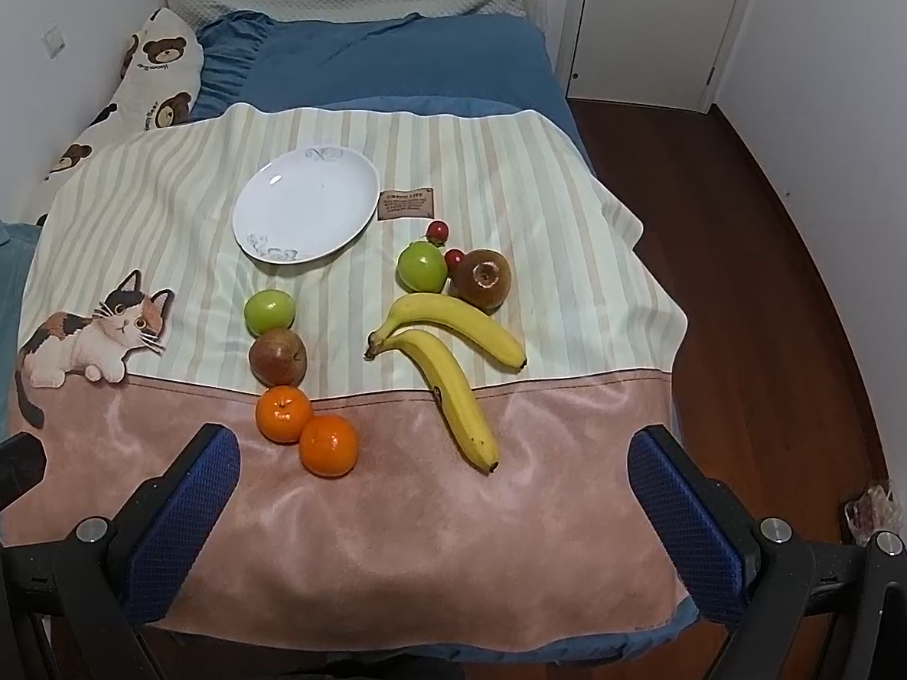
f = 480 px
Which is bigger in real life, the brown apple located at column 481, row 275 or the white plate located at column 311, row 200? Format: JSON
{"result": "white plate"}
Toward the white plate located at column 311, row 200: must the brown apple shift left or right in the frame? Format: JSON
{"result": "left"}
